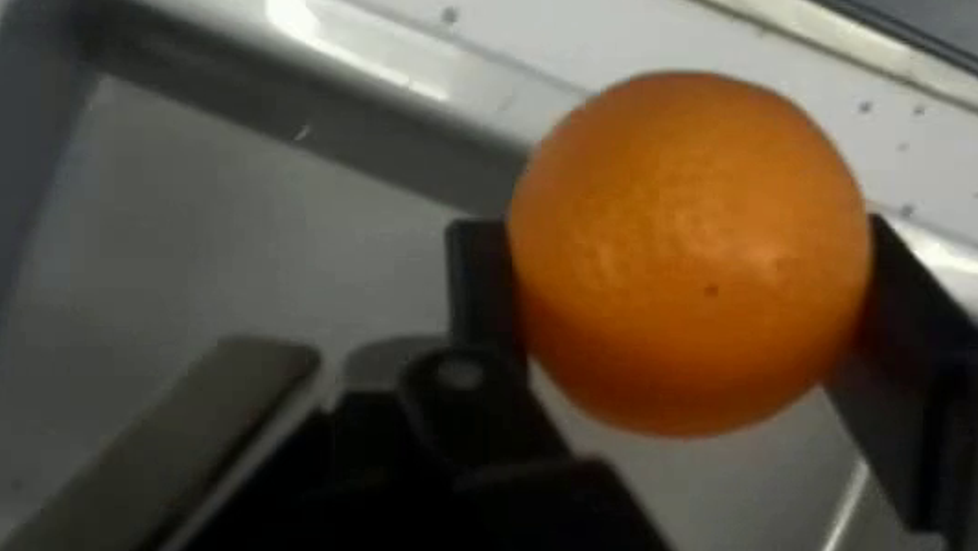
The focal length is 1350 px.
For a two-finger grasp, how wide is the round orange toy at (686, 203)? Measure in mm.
40 mm.
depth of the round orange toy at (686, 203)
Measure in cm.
14.8 cm.
